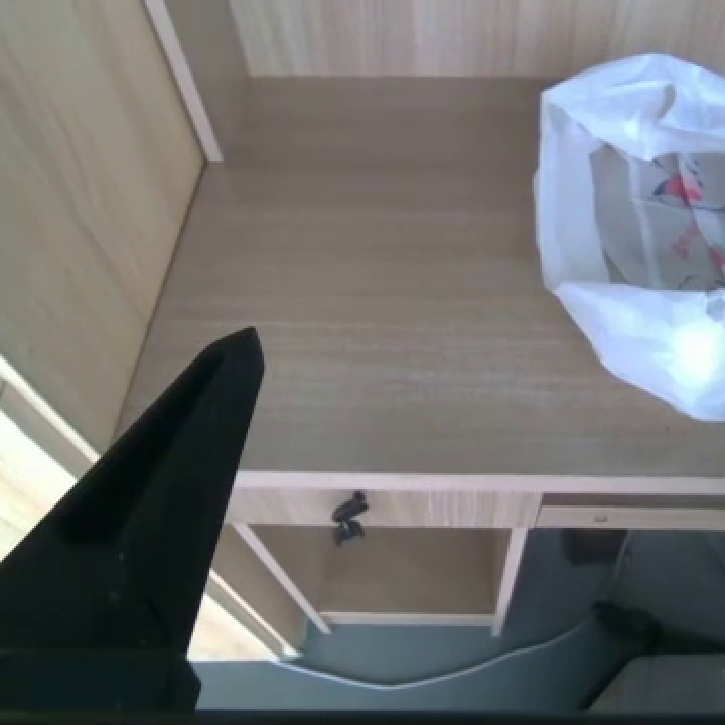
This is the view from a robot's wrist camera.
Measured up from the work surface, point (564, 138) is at 7cm.
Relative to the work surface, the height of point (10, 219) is 16cm.
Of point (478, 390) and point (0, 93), point (0, 93) is higher.
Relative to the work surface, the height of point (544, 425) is 0cm.
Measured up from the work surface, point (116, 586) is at 35cm.
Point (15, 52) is 21cm above the work surface.
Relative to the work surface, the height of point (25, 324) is 12cm.
